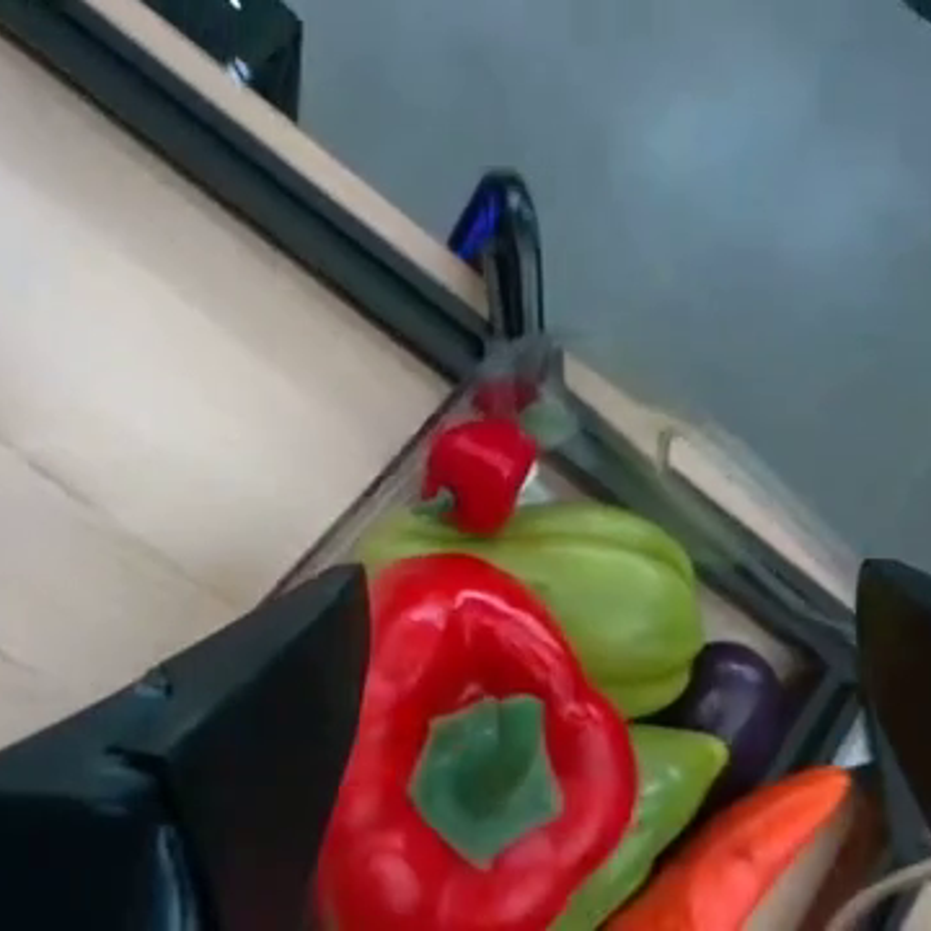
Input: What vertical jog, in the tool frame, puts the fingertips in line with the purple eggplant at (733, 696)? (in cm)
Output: Down 11.2 cm
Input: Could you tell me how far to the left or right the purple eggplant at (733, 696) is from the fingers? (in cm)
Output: Right 5.8 cm
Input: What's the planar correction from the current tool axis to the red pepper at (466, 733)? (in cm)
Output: Left 2.2 cm; down 5.0 cm
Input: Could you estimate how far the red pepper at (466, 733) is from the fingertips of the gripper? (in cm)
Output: 6.7 cm
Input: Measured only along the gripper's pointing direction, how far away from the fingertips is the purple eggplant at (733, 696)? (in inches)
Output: 5.5 in
